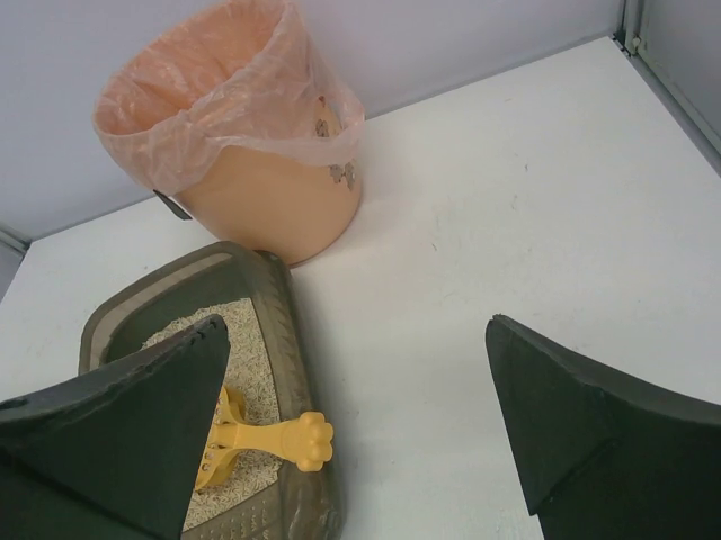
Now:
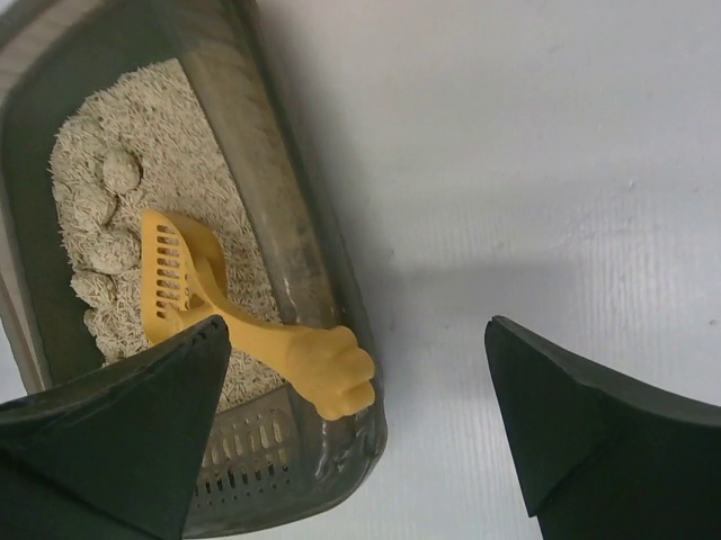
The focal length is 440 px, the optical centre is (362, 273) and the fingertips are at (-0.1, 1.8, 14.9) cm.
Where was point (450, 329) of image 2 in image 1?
[396, 463]
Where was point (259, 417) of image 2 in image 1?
[253, 509]
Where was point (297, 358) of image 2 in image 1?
[287, 434]
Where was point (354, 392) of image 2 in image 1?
[321, 444]
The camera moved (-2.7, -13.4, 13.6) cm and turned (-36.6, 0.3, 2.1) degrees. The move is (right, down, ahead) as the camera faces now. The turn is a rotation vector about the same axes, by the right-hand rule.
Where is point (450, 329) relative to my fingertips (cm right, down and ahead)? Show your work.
Same point in image 1: (396, 463)
Lens distortion: small
Without the rotation = (396, 463) rotated by (36.6, -0.3, -2.1) degrees = (393, 168)
Parallax in y = 168 − 329 = -161 px
Pixels from centre = 168 − 273 = -105 px
Depth = (focal length × move down − pixels from centre × move ahead) ÷ parallax = (440 × (-13.4) − (-105) × 13.6) ÷ (-161) = (-5896 − (-1428)) ÷ (-161) = -4468 ÷ (-161) = 27.8 cm
Right of the camera = (x − centre x) × depth ÷ focal length = (450 − 362) × 27.8 ÷ 440 = 5.6 cm
Down from the camera = (y − centre y) × depth ÷ focal length = (329 − 273) × 27.8 ÷ 440 = 3.5 cm
Offset = (right, down, depth) − fingertips = (5.6, 3.5, 27.8) − (-0.1, 1.8, 14.9) = (5.7, 1.7, 12.9) cm
Between the fingers? no
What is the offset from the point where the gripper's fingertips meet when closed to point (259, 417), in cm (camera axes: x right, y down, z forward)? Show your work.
Same point in image 1: (253, 509)
Lens distortion: small
Without the rotation = (253, 509) rotated by (36.6, -0.3, -2.1) degrees = (266, 212)
Parallax in y = 212 − 417 = -205 px
Pixels from centre = 212 − 273 = -61 px
Depth = (focal length × move down − pixels from centre × move ahead) ÷ parallax = (440 × (-13.4) − (-61) × 13.6) ÷ (-205) = (-5896 − (-829.6)) ÷ (-205) = -5066.4 ÷ (-205) = 24.7 cm
Right of the camera = (x − centre x) × depth ÷ focal length = (259 − 362) × 24.7 ÷ 440 = -5.8 cm
Down from the camera = (y − centre y) × depth ÷ focal length = (417 − 273) × 24.7 ÷ 440 = 8.1 cm
Offset = (right, down, depth) − fingertips = (-5.8, 8.1, 24.7) − (-0.1, 1.8, 14.9) = (-5.7, 6.3, 9.8) cm
Between the fingers? no
